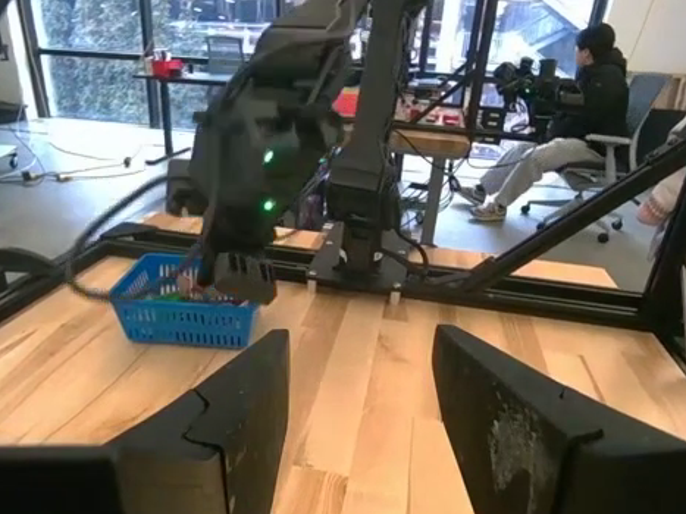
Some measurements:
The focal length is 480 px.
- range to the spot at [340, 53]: 38 centimeters
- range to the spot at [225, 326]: 48 centimeters
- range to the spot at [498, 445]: 8 centimeters
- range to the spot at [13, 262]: 56 centimeters
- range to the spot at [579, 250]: 281 centimeters
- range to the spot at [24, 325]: 50 centimeters
